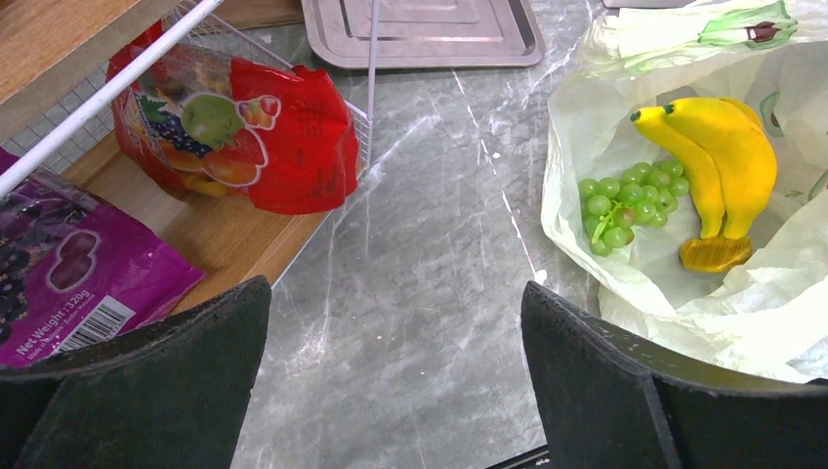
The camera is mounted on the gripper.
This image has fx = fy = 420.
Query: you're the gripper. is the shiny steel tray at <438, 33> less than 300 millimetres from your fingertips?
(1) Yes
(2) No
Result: (2)
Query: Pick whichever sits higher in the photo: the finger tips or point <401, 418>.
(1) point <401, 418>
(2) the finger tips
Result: (2)
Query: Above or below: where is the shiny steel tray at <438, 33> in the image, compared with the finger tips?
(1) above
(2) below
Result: (1)
